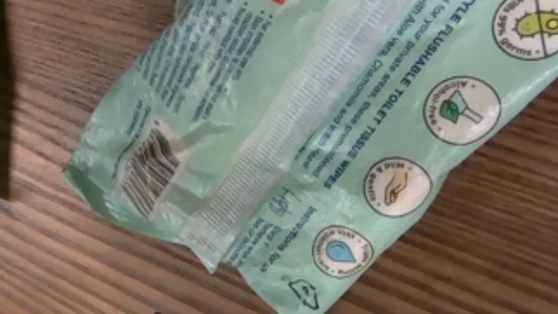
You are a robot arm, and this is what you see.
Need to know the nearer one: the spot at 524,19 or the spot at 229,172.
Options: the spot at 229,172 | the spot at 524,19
the spot at 524,19
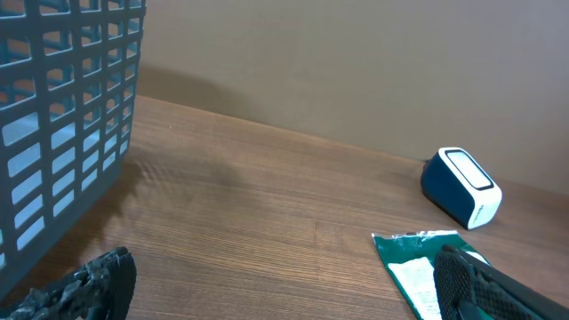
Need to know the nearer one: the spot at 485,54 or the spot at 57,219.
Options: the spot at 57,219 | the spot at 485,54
the spot at 57,219
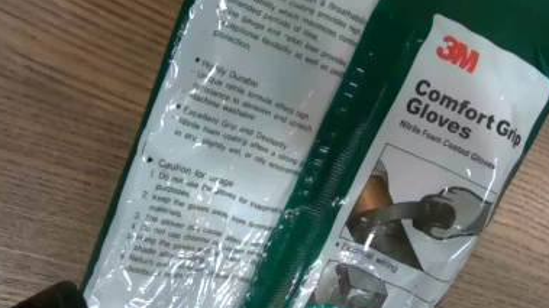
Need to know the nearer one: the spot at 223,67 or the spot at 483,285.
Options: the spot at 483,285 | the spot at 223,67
the spot at 223,67
